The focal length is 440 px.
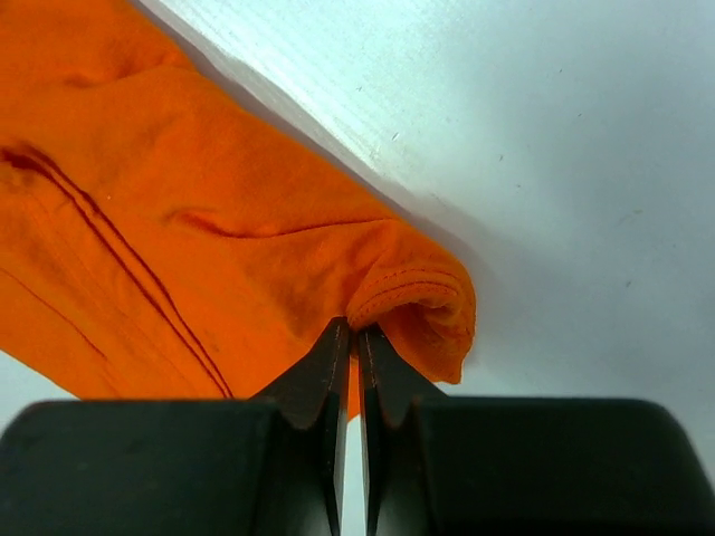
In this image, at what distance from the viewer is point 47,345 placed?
0.228m

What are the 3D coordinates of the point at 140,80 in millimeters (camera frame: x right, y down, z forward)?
(-66, -57, 134)

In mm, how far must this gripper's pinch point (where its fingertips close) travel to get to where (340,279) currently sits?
17

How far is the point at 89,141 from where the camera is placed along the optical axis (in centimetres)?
14.6

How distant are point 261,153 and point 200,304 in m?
0.074

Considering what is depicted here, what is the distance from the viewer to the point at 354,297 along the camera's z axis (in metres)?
0.147

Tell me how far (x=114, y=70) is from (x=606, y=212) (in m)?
0.161

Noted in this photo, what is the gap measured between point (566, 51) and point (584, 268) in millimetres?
67

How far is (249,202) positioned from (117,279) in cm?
7.5

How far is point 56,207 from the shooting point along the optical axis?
0.166 meters

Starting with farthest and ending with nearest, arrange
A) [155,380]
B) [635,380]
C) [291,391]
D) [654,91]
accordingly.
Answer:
[155,380]
[635,380]
[654,91]
[291,391]

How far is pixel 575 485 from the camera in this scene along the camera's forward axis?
30 mm

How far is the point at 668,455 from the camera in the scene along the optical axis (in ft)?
0.101

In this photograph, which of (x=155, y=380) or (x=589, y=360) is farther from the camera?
(x=155, y=380)

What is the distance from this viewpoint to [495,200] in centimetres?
14.2

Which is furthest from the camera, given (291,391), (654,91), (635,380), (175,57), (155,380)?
(155,380)

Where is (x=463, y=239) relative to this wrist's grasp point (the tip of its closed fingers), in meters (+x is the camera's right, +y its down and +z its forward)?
(0.037, -0.030, 0.002)

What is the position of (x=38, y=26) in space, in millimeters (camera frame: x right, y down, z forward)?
(-102, -77, 140)

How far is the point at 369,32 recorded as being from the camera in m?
0.129

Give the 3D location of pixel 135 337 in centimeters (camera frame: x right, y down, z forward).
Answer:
(-9.4, 3.1, 19.0)

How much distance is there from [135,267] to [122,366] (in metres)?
0.059

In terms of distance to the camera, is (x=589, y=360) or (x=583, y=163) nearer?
(x=583, y=163)

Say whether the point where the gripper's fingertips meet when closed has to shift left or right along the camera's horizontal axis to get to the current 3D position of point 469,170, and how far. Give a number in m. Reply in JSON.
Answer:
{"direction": "right", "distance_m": 0.037}

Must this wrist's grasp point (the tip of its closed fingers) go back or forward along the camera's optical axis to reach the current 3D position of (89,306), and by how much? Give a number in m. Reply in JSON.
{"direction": "forward", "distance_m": 0.032}

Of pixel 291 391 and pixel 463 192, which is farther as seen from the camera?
pixel 463 192

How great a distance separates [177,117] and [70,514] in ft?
0.421

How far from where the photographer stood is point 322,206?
14.3 centimetres
